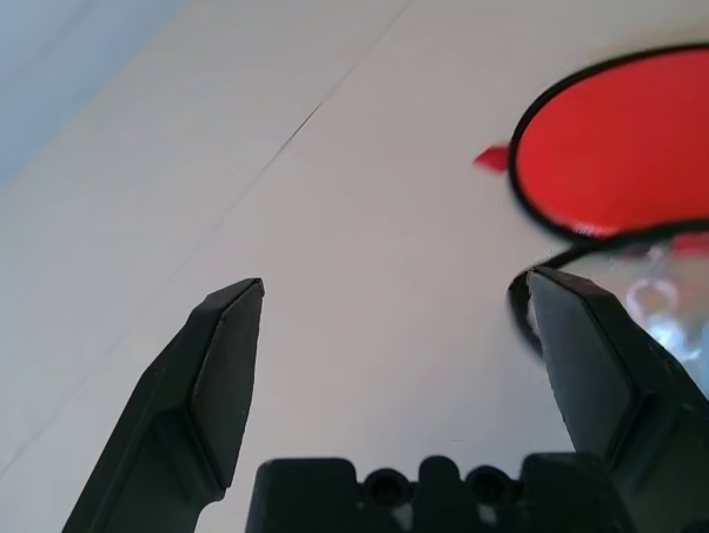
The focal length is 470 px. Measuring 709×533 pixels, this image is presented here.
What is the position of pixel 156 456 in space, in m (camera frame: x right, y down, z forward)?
(-0.032, 0.030, 0.074)

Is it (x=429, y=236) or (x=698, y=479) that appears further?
(x=429, y=236)

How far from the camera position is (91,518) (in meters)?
0.06

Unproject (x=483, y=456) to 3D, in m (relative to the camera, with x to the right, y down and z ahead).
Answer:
(0.075, 0.111, 0.269)

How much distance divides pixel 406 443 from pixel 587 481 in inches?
9.65

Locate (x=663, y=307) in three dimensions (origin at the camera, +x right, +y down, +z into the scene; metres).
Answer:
(0.181, 0.024, 0.268)

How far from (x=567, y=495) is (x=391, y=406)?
0.845 feet

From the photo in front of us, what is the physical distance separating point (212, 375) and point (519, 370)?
0.24 metres

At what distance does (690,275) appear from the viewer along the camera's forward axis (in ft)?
0.89

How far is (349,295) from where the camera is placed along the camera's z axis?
0.37m

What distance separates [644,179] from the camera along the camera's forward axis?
0.997 ft

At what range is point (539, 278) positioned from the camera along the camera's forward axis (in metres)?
0.12

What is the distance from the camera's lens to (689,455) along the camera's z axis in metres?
0.07

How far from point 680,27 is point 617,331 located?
0.41 meters

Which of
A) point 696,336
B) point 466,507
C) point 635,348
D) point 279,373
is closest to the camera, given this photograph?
point 466,507

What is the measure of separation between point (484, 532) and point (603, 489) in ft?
0.06

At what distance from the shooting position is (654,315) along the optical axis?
268 millimetres

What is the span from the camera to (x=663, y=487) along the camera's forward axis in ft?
0.24

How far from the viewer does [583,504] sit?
0.06 meters

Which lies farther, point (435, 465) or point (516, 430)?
point (516, 430)

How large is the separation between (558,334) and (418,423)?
0.21 metres

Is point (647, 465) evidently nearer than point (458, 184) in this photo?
Yes

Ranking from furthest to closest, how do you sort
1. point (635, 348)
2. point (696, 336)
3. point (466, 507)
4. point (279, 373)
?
1. point (279, 373)
2. point (696, 336)
3. point (635, 348)
4. point (466, 507)
